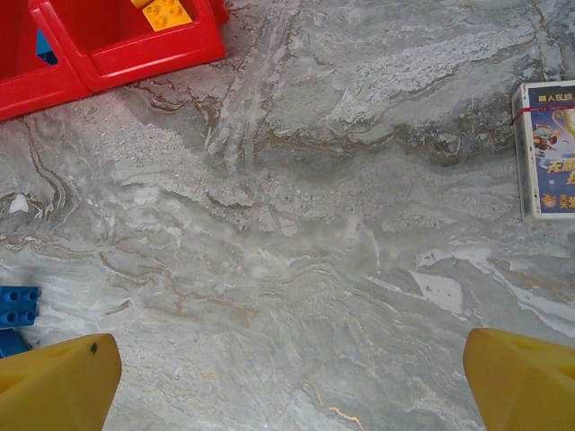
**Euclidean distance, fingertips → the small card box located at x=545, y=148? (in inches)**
8.3 inches

